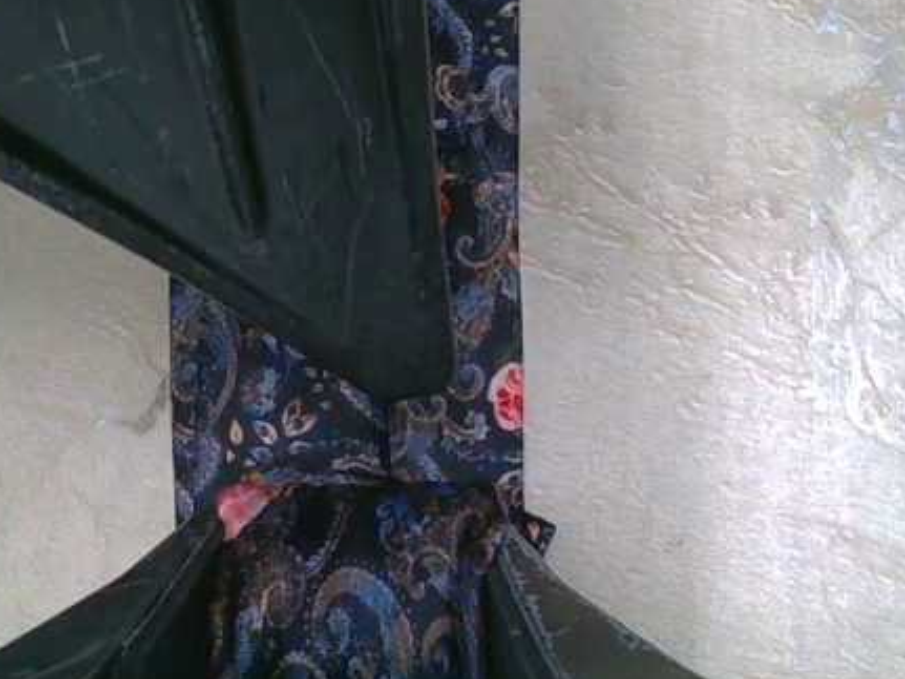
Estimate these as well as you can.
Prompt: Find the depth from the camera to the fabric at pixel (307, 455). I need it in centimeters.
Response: 15.8 centimetres.

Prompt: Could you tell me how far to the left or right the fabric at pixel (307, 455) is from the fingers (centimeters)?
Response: Left: 0.9 centimetres.

